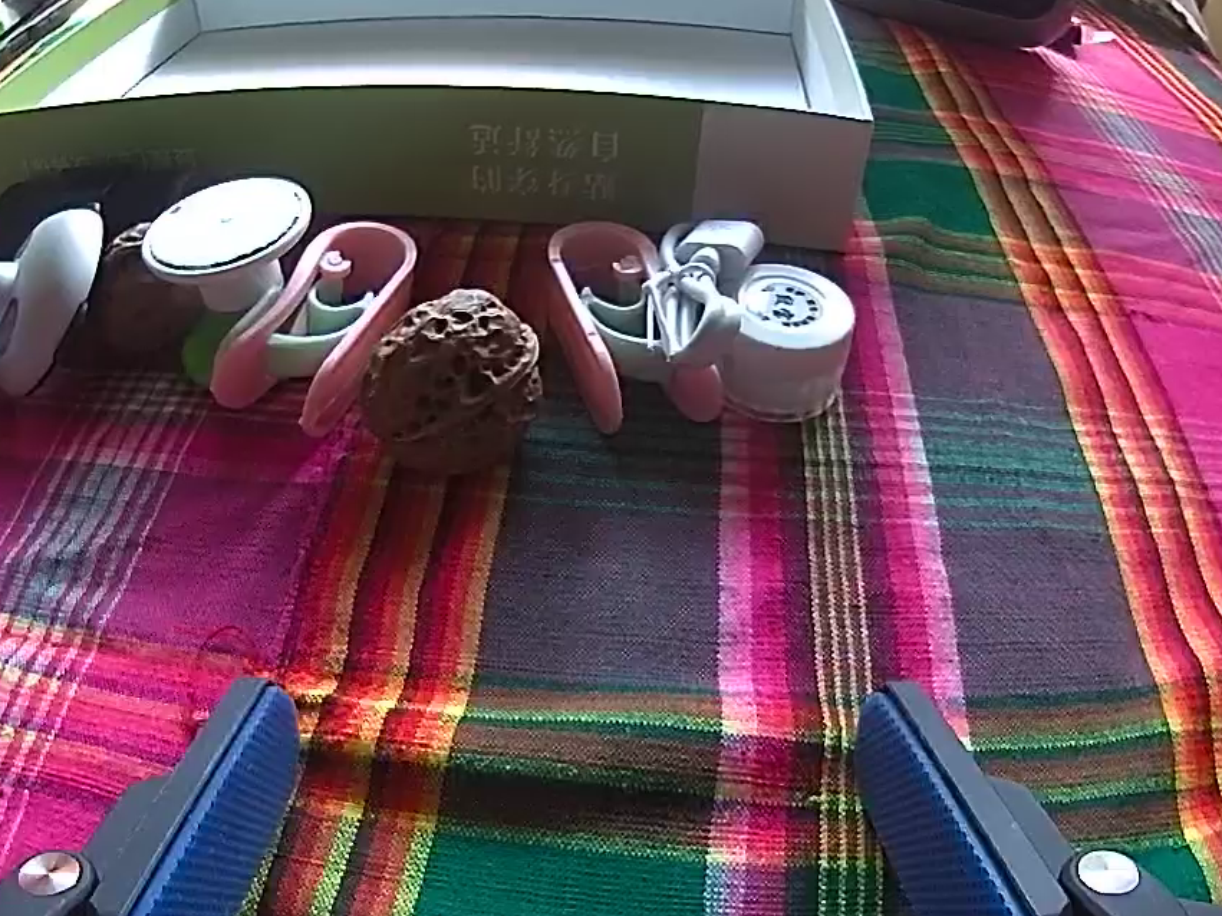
For the small white cap @ (787, 365) to have a smaller x coordinate than the walnut @ (451, 391), which way must the x-axis increase across the image: right or left? -> left
Placing cropped thumbnails of the walnut @ (451, 391) and the small white cap @ (787, 365) side by side in their original left-to-right order, which would be at the right end, the walnut @ (451, 391) or the small white cap @ (787, 365)? -> the small white cap
